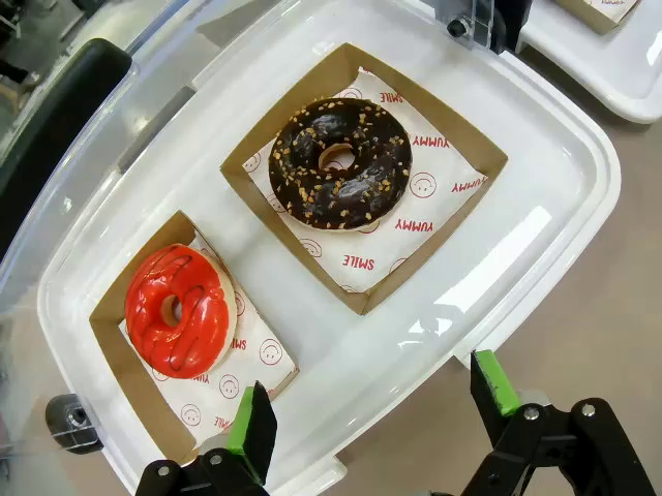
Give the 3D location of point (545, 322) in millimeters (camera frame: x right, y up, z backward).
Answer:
(144, -47, -220)

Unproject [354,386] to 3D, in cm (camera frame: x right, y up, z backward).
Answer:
(1.6, -8.9, -23.8)

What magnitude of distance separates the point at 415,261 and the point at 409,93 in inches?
4.71

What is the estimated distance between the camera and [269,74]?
0.935 feet

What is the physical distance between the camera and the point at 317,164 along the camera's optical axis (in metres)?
0.238

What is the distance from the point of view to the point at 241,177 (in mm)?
267

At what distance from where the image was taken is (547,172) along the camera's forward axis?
22.4 centimetres

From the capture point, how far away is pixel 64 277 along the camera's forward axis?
310 mm

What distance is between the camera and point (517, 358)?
22.1cm

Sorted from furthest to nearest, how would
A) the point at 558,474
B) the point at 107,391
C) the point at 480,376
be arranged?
the point at 107,391
the point at 558,474
the point at 480,376

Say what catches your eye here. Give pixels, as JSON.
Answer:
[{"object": "red-glazed ring donut", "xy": [177, 311]}]

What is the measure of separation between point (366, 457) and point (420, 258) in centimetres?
14.3

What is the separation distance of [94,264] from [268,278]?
0.183 metres

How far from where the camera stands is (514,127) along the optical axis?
233 mm

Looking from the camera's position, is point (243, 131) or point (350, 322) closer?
point (350, 322)

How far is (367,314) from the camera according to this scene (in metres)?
0.242

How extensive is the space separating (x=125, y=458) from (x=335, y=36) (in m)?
0.401

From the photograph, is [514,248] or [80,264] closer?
[514,248]
